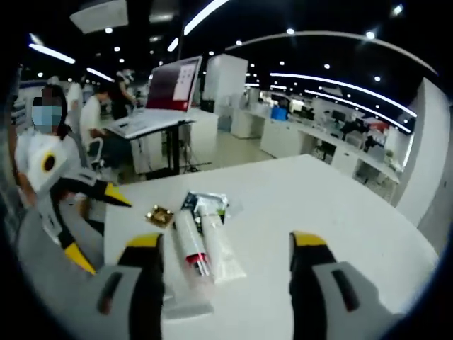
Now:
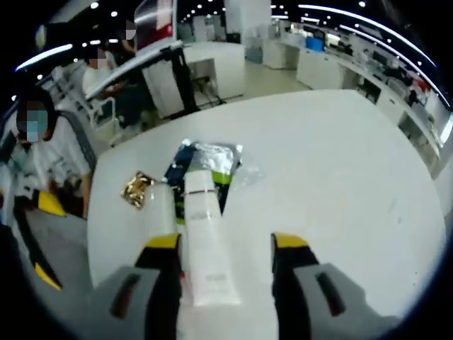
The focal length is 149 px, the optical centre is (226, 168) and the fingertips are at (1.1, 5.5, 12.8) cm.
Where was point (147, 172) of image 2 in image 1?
[163, 206]
